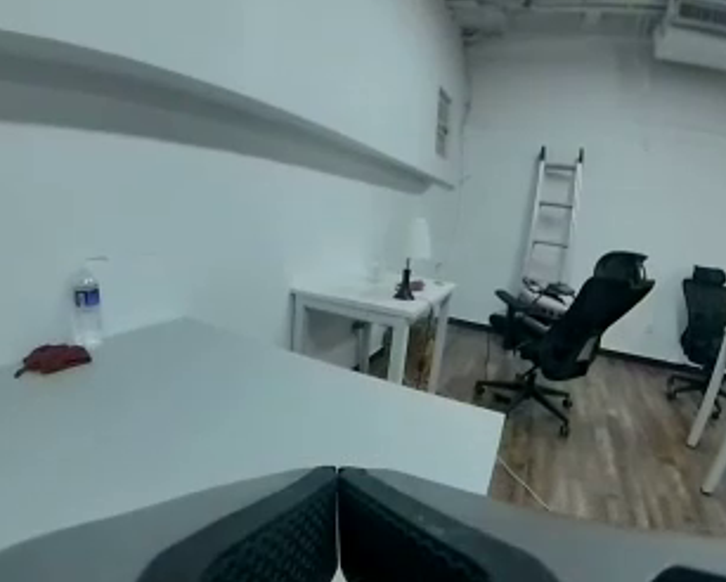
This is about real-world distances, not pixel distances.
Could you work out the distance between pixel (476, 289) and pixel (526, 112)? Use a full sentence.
Taking depth into account, pixel (476, 289) and pixel (526, 112) are 180 centimeters apart.
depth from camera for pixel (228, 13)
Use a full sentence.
Pixel (228, 13) has a depth from the camera of 77 centimeters.
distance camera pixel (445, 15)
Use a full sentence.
Pixel (445, 15) sits 248 centimeters from the camera.
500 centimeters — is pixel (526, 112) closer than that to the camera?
yes
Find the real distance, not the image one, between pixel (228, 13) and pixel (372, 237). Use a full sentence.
The distance of pixel (228, 13) from pixel (372, 237) is about 146 centimeters.
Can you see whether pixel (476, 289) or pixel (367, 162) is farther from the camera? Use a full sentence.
When pixel (476, 289) and pixel (367, 162) are compared by camera distance, the farther is pixel (476, 289).
